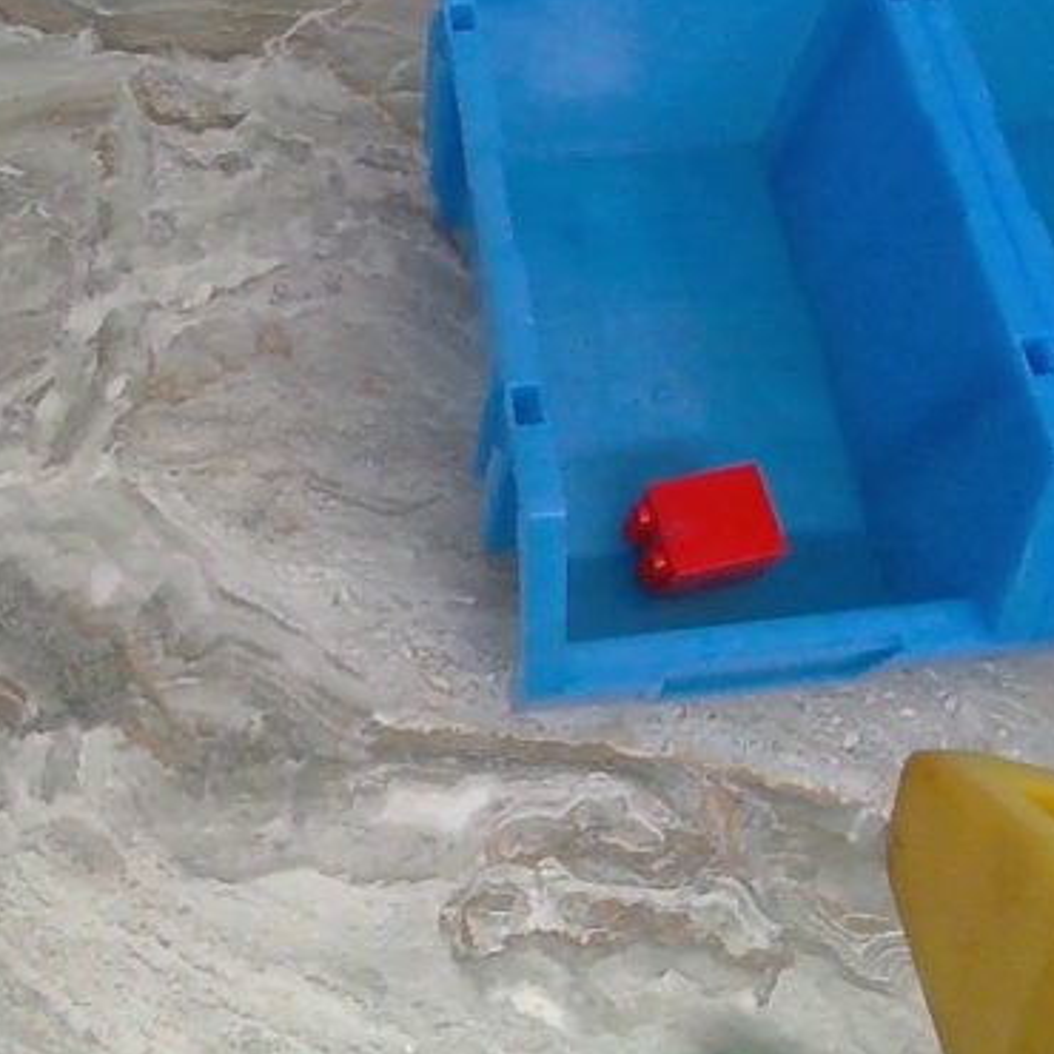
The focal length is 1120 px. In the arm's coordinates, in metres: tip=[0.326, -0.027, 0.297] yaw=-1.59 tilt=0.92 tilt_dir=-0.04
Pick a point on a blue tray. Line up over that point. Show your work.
Blue tray: pixel (873, 206)
Spot straight below the gripper: (399, 933)
Error right in the image ≈ 0.160 m
Error up in the image ≈ 0.222 m
Image right, in the arm's axes = (cos(yaw), sin(yaw)) = (cos(-1.59), sin(-1.59)) = (-0.019, -1.000)
Image up, in the arm's axes = (-sin(yaw), cos(yaw)) = (1.000, -0.019)
Move = error right · image right + error up · image up = 0.160 · (-0.019, -1.000) + 0.222 · (1.000, -0.019) = (0.219, -0.164) m
Target = tip + move = (0.326, -0.027) + (0.219, -0.164) = (0.545, -0.191) m
Distance to move = √(0.219² + (-0.164)²) = 0.274 m
Lined up before the move (within 0.02 m)? 0.274 ≥ 0.02, so no
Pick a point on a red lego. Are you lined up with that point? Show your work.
Red lego: pixel (702, 528)
Spot straight below the gripper: (399, 933)
Error right in the image ≈ 0.098 m
Error up in the image ≈ 0.119 m
Image right, in the arm's axes = (cos(yaw), sin(yaw)) = (cos(-1.59), sin(-1.59)) = (-0.019, -1.000)
Image up, in the arm's axes = (-sin(yaw), cos(yaw)) = (1.000, -0.019)
Move = error right · image right + error up · image up = 0.098 · (-0.019, -1.000) + 0.119 · (1.000, -0.019) = (0.117, -0.100) m
Target = tip + move = (0.326, -0.027) + (0.117, -0.100) = (0.443, -0.127) m
Distance to move = √(0.117² + (-0.100)²) = 0.154 m
Lined up (within 0.02 m)? 0.154 ≥ 0.02, so no
